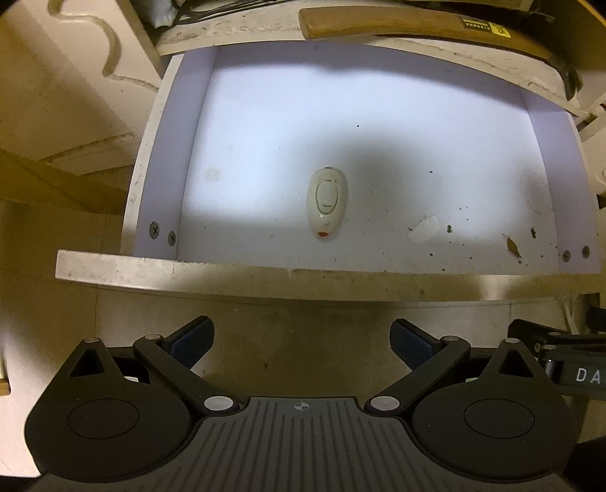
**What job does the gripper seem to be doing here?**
Probably opening or closing a drawer, or reaching into it

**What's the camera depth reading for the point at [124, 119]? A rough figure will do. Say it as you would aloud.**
twenty-three centimetres

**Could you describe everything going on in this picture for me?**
A black two-fingered gripper hovers at the front of an open, pale drawer seen from above. Inside the drawer is a small cream oval object, along with some dark specks and bits of debris. A long tool with a wooden handle lies on the worn surface behind the drawer, and a tiled floor shows below.

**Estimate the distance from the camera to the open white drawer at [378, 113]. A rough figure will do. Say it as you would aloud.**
twenty-four centimetres

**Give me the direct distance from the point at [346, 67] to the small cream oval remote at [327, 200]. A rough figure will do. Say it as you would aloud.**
seventeen centimetres

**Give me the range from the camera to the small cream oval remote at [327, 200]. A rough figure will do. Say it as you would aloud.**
twenty-one centimetres

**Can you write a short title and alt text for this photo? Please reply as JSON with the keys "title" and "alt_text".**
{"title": "Gripper at an Open Drawer", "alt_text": "A black two-fingered gripper in front of an open pale drawer holding a small cream oval object and scattered debris."}

